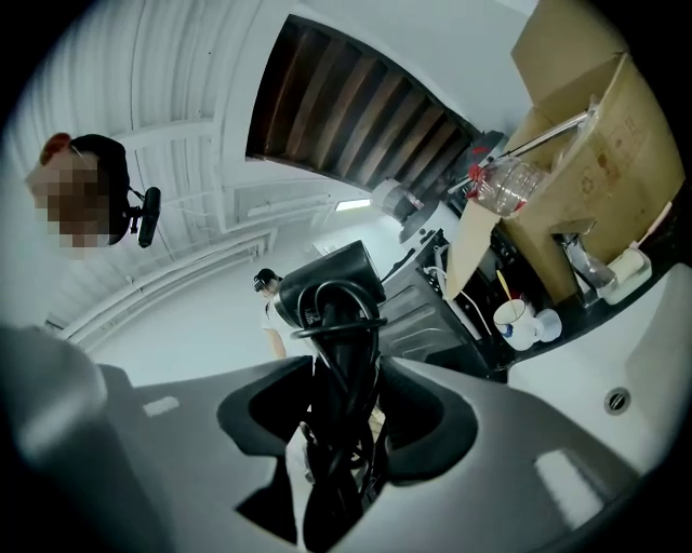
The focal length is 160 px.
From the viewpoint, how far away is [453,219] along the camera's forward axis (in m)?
1.12

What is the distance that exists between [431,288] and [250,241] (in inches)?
84.41

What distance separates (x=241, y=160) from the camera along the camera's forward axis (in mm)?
1111

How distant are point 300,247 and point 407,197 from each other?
1865mm

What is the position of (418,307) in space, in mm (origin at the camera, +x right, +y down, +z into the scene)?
(293, 126, 611)

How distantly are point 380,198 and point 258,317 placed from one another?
189.6cm

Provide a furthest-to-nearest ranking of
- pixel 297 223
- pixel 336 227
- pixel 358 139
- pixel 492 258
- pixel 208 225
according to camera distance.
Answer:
pixel 336 227, pixel 297 223, pixel 208 225, pixel 358 139, pixel 492 258

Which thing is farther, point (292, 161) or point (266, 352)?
point (266, 352)

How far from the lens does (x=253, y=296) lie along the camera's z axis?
74.65 inches

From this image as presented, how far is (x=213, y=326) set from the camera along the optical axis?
4.877 ft

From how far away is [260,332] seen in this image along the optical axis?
1704mm

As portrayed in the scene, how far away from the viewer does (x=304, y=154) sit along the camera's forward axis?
140.5cm

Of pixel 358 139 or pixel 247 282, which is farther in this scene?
pixel 247 282

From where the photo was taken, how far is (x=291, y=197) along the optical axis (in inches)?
82.40

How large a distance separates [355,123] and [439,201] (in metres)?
1.10

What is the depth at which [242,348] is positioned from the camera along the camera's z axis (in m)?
1.52

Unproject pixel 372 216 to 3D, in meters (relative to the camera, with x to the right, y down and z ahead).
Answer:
(0.700, -1.520, 4.029)

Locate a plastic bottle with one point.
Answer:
[508, 183]
